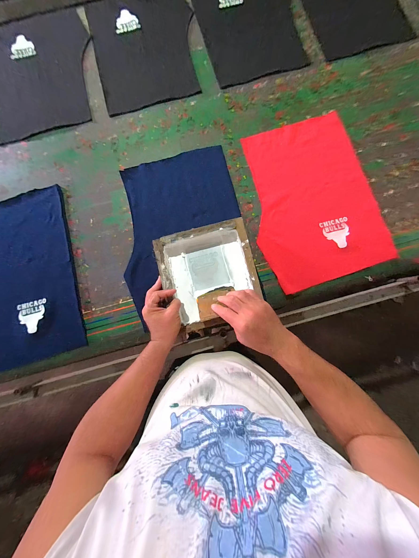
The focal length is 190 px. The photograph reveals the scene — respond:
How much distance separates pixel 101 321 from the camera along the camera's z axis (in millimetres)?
526

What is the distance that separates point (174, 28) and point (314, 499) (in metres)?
1.173

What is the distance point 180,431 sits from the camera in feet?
0.888

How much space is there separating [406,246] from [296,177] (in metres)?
0.366

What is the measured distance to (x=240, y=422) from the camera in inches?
10.91

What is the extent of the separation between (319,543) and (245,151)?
0.741 metres

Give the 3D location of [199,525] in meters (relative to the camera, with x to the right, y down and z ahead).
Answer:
(-0.010, 0.230, 0.178)

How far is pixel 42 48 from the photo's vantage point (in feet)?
2.111

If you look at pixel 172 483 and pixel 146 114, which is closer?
pixel 172 483

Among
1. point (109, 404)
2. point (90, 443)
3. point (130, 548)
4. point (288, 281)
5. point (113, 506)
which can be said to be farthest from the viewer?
point (288, 281)

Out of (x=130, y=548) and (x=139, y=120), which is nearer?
(x=130, y=548)

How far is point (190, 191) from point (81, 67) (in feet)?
1.872

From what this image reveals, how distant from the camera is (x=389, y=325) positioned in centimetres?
135.1

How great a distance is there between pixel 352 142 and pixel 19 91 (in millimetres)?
1074

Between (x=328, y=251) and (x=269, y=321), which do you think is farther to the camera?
(x=328, y=251)

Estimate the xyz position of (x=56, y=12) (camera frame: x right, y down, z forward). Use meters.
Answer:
(-0.524, -0.915, 0.655)

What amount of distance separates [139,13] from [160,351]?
1092 mm

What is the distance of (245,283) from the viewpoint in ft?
1.725

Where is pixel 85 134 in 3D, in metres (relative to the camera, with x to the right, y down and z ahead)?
(-0.386, -0.452, 0.598)

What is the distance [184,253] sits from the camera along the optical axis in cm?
54.1

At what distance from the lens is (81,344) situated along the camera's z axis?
1.751 ft

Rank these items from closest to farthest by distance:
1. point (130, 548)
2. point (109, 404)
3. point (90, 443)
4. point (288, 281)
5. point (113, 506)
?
point (130, 548), point (113, 506), point (90, 443), point (109, 404), point (288, 281)

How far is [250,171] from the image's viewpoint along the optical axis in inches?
22.50
